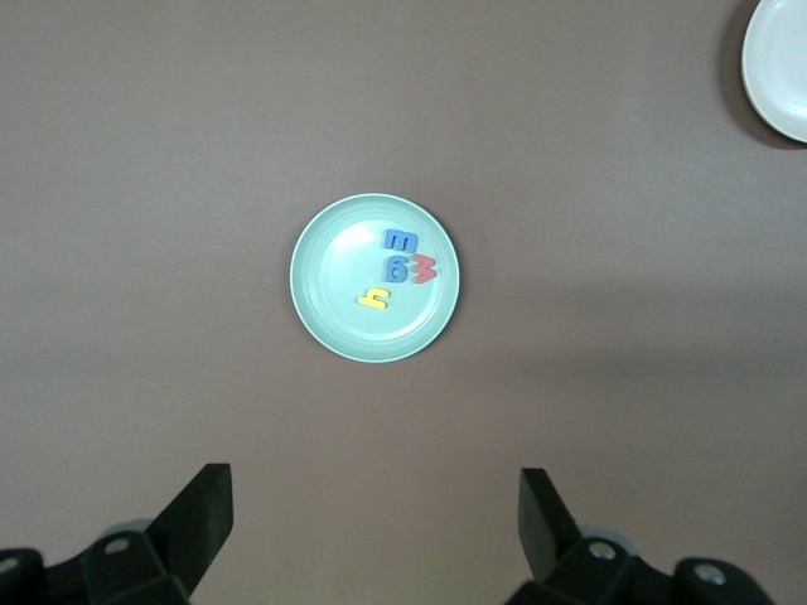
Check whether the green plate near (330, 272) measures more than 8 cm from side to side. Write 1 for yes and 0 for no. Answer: 1
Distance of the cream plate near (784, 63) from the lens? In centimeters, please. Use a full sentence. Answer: The camera sees the cream plate near (784, 63) at a depth of 53.5 cm.
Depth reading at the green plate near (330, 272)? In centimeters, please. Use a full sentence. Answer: Along the camera's viewing axis, the green plate near (330, 272) is 59.6 cm out.
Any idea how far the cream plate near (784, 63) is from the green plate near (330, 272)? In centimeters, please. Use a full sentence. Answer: The actual distance between the cream plate near (784, 63) and the green plate near (330, 272) is close to 56.0 cm.
